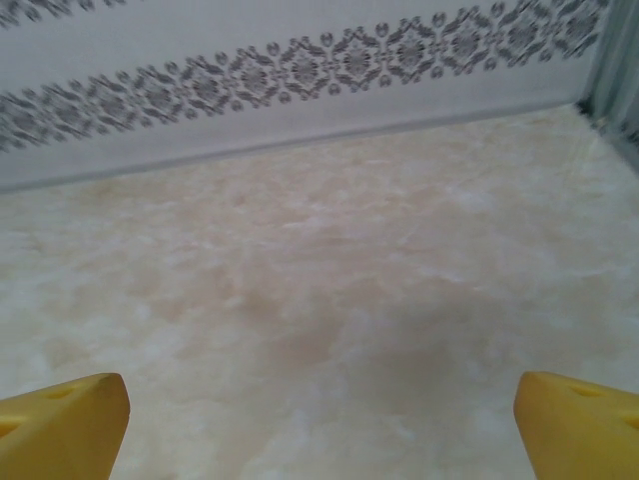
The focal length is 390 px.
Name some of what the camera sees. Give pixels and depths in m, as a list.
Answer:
- patterned wall (300, 70): 0.448 m

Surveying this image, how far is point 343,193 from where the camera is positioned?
1.291 ft

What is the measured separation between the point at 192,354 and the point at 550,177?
0.349 meters

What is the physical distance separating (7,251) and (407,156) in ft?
1.458

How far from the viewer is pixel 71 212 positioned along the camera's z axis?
45.2 cm

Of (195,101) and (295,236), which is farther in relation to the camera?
(195,101)

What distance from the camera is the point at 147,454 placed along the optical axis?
0.249m

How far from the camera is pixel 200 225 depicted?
397 millimetres

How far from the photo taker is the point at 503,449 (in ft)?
0.716

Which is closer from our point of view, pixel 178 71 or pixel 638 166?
pixel 638 166

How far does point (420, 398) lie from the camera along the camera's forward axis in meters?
0.245

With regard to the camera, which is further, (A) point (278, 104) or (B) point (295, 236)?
(A) point (278, 104)

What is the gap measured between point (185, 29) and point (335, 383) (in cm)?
39.0

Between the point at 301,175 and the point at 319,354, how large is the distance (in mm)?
214

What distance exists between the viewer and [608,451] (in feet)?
0.217

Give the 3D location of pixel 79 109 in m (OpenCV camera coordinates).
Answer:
(-0.295, -0.165, 0.477)

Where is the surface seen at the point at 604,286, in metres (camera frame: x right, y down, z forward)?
(0.202, 0.030, 0.276)

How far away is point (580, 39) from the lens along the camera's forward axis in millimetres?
425
